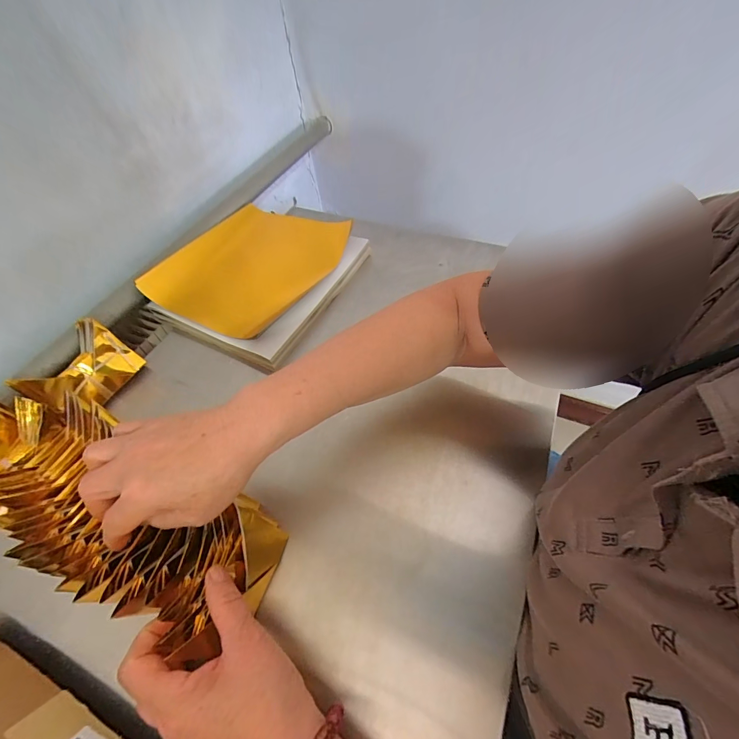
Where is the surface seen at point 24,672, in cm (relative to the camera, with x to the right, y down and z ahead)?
(-25.6, 22.5, 27.0)

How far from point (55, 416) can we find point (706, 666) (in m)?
0.501

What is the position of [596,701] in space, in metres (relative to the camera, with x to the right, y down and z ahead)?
(0.121, 0.177, 0.194)

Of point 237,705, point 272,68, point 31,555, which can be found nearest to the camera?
point 237,705

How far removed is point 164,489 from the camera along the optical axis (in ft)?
0.800

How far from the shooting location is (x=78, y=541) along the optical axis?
299mm

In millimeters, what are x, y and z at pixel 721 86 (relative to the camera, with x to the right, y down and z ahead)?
(650, -523, 674)

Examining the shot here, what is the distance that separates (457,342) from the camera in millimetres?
330

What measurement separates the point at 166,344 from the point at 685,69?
979mm

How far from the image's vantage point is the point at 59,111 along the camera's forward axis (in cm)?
40.4

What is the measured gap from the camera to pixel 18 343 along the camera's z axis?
43.4 cm

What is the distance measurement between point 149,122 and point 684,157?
3.437 feet

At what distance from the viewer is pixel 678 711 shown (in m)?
0.159

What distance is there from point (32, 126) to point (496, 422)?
0.628 meters

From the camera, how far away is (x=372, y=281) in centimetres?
54.3

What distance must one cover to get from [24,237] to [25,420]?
0.733 ft

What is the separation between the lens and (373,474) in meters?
0.472

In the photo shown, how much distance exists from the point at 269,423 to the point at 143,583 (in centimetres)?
16.1

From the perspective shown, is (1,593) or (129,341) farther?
(129,341)

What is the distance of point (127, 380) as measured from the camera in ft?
1.447

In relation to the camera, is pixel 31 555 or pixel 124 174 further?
pixel 124 174

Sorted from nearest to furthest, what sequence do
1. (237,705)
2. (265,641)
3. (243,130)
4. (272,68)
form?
(237,705)
(265,641)
(272,68)
(243,130)
